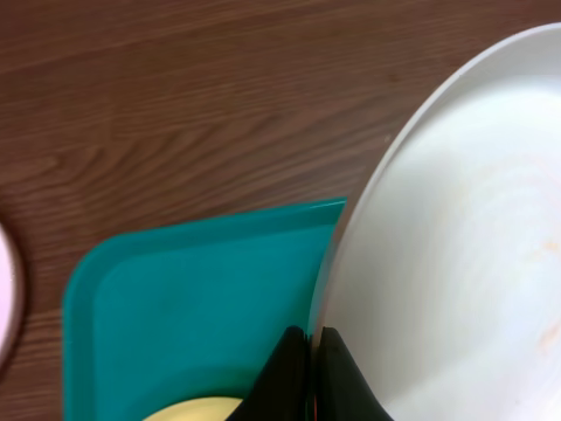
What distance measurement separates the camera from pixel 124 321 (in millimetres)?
279

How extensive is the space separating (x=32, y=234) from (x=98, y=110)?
11.1cm

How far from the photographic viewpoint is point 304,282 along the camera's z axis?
0.265 meters

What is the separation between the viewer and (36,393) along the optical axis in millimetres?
283

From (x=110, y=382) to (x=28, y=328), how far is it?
0.258ft

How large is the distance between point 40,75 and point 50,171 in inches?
3.51

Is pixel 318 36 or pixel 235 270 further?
pixel 318 36

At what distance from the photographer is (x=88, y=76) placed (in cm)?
33.1

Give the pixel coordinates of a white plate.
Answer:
(497, 222)

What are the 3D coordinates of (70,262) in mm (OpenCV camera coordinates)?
(-158, 39, 299)

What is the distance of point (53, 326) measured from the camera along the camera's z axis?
0.291 metres

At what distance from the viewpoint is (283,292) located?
26.5 centimetres

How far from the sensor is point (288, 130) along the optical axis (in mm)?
292

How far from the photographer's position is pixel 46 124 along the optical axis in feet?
1.076

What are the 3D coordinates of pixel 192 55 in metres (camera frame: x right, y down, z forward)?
(-0.072, -0.128, 0.320)

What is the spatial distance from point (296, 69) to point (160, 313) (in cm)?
21.1

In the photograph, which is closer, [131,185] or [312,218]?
[312,218]
